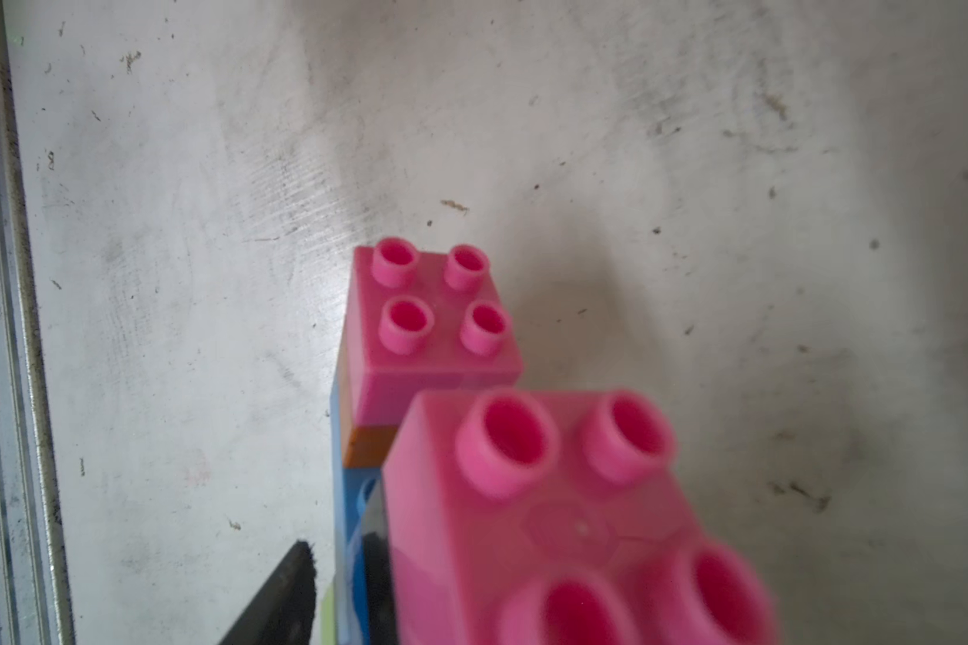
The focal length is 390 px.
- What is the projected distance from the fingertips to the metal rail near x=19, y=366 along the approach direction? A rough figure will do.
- 13 centimetres
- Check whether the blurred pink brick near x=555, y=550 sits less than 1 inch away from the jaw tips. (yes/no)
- no
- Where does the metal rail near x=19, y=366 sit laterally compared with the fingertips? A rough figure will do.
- left 23 centimetres
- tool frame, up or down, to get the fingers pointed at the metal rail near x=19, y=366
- down
